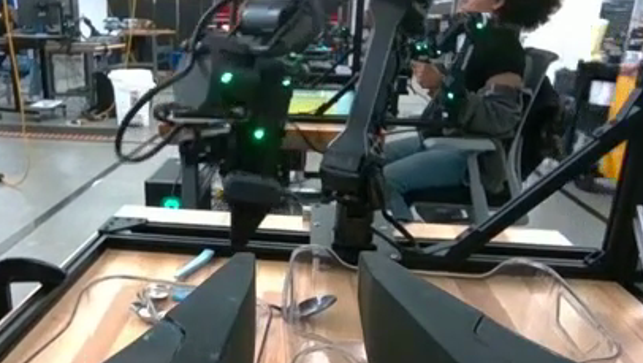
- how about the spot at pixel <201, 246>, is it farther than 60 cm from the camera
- Yep
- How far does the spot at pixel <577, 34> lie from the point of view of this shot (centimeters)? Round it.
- Approximately 501 cm.
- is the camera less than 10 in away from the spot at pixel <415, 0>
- Nope
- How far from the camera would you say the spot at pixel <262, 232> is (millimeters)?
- Estimated at 798 mm.
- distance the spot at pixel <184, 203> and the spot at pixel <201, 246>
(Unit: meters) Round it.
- About 1.23 m apart.
